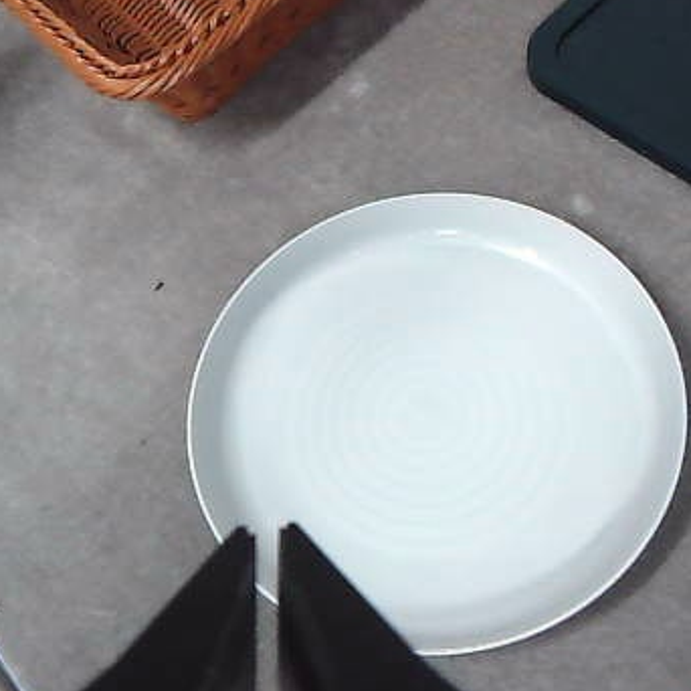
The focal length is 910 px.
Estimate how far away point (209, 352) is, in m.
0.381
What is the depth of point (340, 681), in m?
0.082
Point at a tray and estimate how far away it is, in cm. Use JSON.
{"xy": [665, 51], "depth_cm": 39.9}
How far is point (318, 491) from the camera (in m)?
0.355
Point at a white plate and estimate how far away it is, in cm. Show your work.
Position in the image: (437, 384)
Endpoints: (210, 334), (667, 498)
Size in pixels = √((667 - 210)² + (498 - 334)²) = 486 px
Actual size ≈ 18.4 cm
Depth = focal length · actual size / size in pixels = 910 · 18.4 / 486 = 34.5 cm
